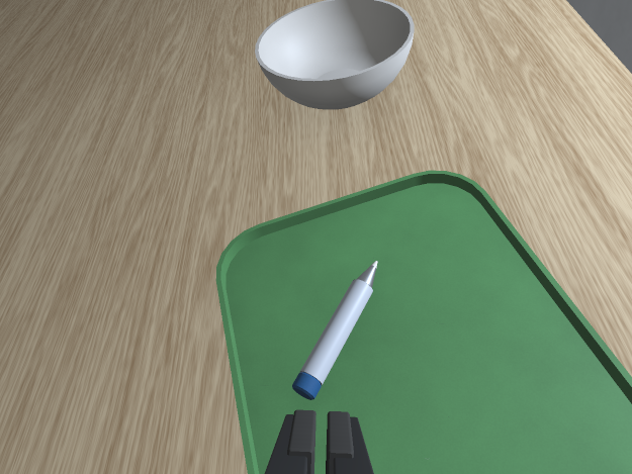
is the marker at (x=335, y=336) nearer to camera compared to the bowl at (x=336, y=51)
Yep.
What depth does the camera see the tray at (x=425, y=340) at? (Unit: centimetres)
23.3 cm, roughly.
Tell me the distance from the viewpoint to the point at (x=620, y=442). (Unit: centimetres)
Its depth is about 19.0 cm.
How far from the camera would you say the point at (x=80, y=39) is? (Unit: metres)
That's 0.550 m.
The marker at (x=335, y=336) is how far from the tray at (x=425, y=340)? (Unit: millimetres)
About 48 mm.
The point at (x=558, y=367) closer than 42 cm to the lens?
Yep.
